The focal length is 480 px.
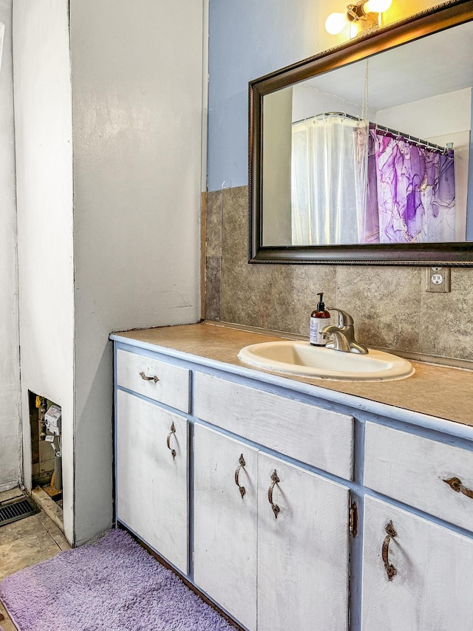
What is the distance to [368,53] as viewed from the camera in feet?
5.18

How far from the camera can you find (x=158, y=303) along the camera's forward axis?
2.14 metres

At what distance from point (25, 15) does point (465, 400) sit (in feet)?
7.62

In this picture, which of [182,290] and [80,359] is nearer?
[80,359]

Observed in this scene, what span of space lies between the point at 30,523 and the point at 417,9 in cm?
242

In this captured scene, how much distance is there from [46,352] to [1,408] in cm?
49

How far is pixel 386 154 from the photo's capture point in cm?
154

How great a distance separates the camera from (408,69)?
4.87ft

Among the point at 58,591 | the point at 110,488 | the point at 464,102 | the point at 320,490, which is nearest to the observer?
the point at 320,490

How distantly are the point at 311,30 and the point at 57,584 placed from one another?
220cm

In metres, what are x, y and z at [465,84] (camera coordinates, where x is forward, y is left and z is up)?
(1.36, -0.65, 0.65)

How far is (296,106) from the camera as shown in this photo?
184cm

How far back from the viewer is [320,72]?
1.73 m

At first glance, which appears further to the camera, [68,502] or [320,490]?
[68,502]

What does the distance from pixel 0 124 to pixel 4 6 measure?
0.54m

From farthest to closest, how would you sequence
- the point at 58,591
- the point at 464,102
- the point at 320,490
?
the point at 58,591, the point at 464,102, the point at 320,490

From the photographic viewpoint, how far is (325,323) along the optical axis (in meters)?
1.65

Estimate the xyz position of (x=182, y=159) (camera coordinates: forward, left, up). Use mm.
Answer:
(2191, 245, 713)

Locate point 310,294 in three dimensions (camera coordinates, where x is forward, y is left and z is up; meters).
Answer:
(1.84, -0.28, 0.08)

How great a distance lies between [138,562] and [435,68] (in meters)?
1.95

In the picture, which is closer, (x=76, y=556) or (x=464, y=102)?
(x=464, y=102)

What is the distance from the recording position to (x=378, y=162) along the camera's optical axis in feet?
5.14

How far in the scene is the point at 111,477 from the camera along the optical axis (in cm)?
201
